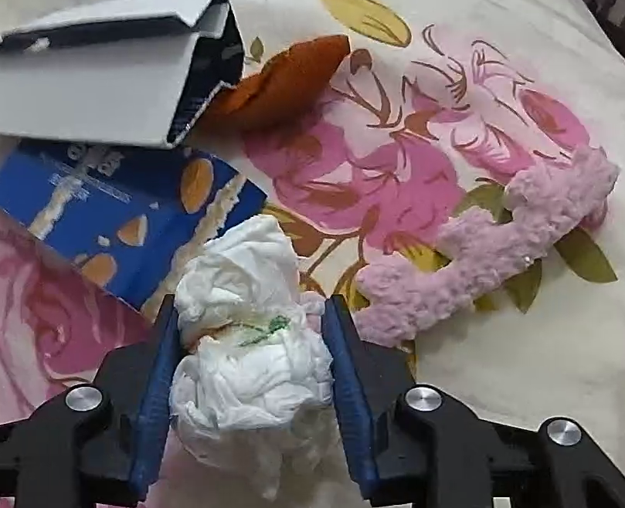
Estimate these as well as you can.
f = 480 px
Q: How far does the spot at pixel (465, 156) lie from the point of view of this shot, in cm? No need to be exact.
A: Approx. 16 cm.
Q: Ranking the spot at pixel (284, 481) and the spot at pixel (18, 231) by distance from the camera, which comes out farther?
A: The spot at pixel (18, 231).
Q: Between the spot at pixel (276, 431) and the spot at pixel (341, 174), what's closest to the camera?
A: The spot at pixel (276, 431).
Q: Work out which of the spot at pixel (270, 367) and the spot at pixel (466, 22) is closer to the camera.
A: The spot at pixel (270, 367).
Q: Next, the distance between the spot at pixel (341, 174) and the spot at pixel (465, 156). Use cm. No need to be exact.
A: Approx. 4 cm.
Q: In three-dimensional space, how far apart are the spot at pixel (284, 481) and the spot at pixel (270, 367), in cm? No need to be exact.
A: Approx. 5 cm.
